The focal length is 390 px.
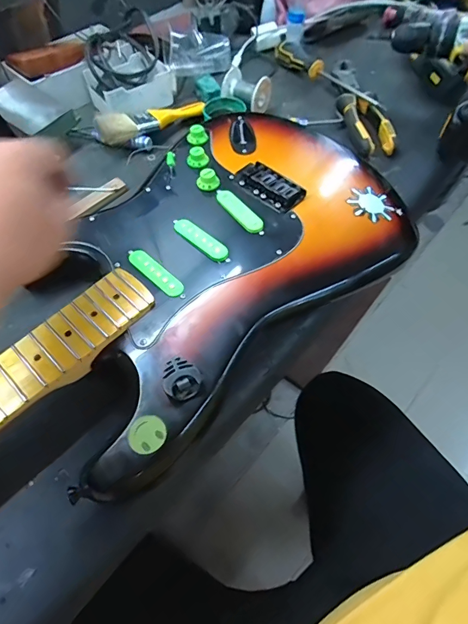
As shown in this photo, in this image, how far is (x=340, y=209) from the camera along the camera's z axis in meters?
0.416

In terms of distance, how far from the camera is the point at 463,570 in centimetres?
29.6

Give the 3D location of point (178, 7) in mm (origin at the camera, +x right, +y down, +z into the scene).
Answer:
(-107, -583, 745)

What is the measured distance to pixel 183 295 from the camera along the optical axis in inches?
14.08

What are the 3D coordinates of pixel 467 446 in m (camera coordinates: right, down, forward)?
(0.828, 0.476, 1.379)

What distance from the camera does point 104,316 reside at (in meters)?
0.339

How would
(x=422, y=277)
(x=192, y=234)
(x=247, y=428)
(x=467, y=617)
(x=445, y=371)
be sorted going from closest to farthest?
(x=467, y=617)
(x=192, y=234)
(x=247, y=428)
(x=422, y=277)
(x=445, y=371)

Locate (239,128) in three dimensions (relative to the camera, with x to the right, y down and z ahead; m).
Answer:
(0.007, -0.239, 0.505)

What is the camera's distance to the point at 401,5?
711 millimetres

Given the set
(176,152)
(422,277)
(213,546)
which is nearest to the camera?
(176,152)

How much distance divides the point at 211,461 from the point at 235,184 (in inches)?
30.17

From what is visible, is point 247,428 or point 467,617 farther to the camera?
point 247,428

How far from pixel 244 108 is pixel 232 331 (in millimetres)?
378

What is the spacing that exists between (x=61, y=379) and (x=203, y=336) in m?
0.120

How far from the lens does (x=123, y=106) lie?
0.565 m

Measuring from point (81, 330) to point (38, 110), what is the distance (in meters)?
0.359

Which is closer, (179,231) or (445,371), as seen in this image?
(179,231)

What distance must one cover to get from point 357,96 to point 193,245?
37.9cm

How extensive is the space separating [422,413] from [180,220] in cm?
139.8

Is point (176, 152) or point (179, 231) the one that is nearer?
point (179, 231)

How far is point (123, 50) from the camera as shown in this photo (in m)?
0.613

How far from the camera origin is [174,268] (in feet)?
1.225

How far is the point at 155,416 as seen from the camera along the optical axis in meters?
0.298
